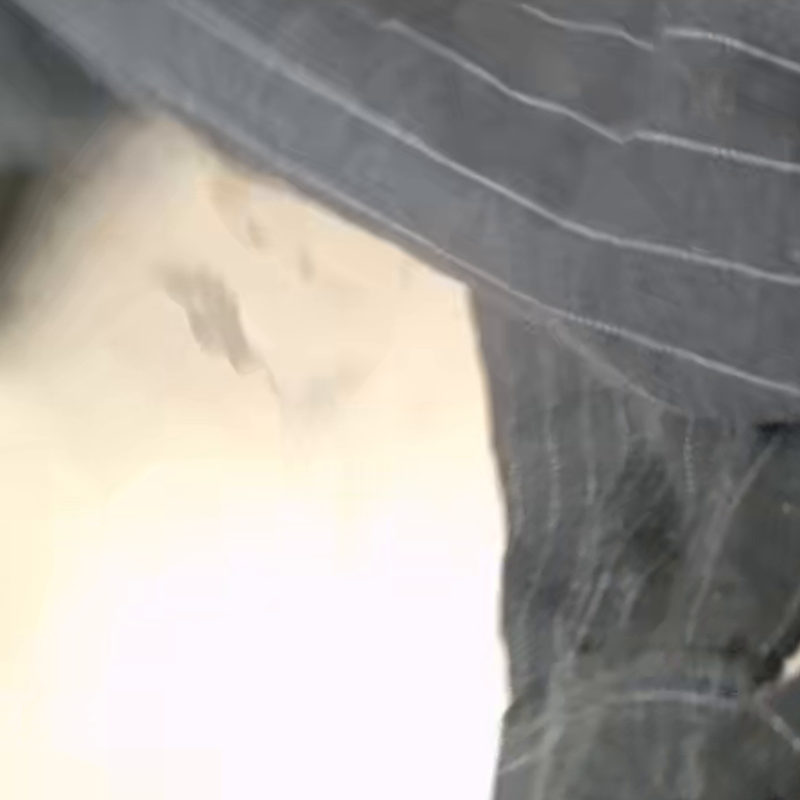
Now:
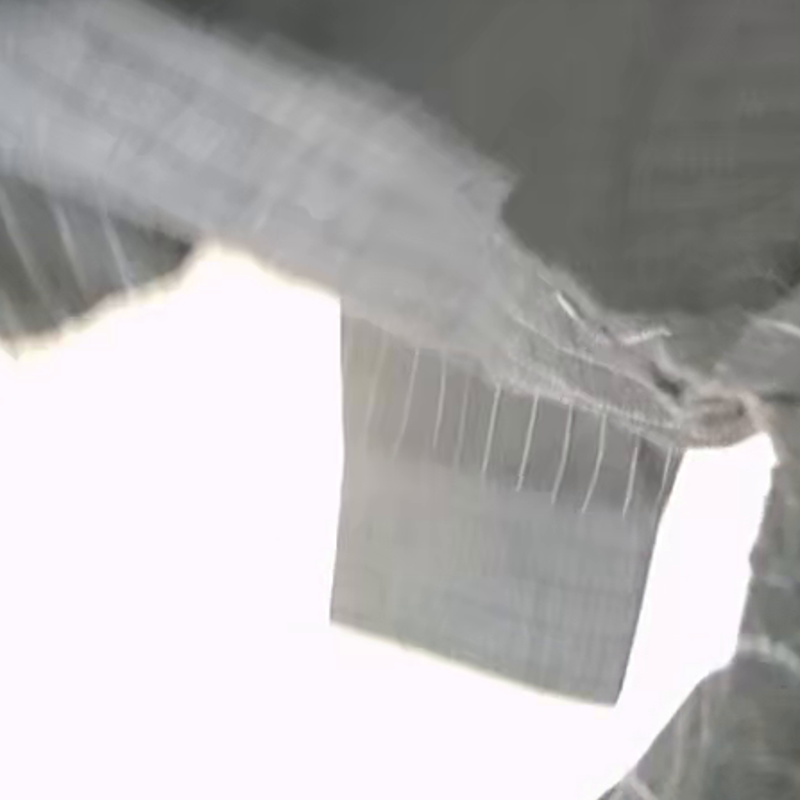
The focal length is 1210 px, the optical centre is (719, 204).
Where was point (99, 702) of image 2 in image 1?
out of view
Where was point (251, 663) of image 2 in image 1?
out of view
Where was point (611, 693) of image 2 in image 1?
out of view
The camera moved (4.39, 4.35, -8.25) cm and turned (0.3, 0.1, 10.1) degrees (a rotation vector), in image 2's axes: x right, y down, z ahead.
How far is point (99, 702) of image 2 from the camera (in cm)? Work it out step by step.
Match in image 1: out of view, so can't triangulate
Depth ≈ 39.9 cm
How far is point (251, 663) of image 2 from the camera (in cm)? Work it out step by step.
Match in image 1: out of view, so can't triangulate
Depth ≈ 38.2 cm
